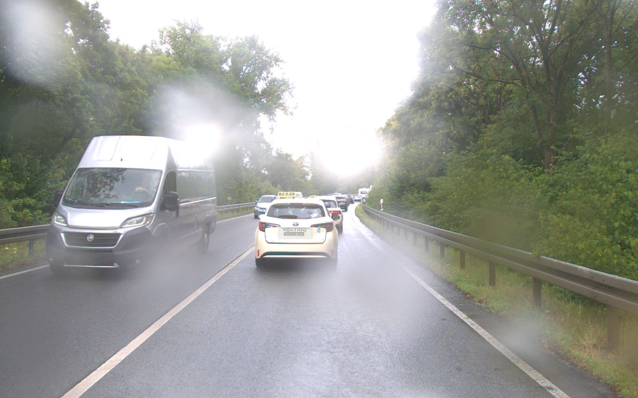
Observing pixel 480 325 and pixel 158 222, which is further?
pixel 158 222

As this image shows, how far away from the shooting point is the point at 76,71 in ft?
61.0

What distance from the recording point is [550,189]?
1354 cm

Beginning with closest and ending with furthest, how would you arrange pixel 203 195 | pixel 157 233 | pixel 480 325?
pixel 480 325 → pixel 157 233 → pixel 203 195

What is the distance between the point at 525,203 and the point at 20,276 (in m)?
10.4

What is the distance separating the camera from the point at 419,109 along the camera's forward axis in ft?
102

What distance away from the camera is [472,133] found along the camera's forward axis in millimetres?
29305

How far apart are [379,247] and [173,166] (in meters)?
7.11

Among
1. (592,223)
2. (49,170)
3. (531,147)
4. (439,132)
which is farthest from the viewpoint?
(439,132)

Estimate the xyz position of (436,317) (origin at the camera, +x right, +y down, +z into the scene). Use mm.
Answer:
(1494, 1435, 7133)

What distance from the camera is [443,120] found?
30.4 meters

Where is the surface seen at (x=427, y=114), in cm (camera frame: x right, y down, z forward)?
(554, -411, 2859)

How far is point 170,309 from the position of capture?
24.9 ft

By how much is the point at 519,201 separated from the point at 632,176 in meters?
5.88

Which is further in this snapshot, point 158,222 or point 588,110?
point 588,110

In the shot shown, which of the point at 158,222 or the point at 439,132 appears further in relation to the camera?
the point at 439,132

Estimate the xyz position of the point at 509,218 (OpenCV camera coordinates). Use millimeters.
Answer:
(4522, 440, 13278)

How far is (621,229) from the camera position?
25.1 feet

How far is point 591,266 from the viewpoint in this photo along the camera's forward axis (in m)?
7.06

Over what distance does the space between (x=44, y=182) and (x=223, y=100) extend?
103ft

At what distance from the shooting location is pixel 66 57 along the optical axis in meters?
18.0

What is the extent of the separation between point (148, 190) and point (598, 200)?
875 centimetres

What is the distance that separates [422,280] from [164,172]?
5812 millimetres
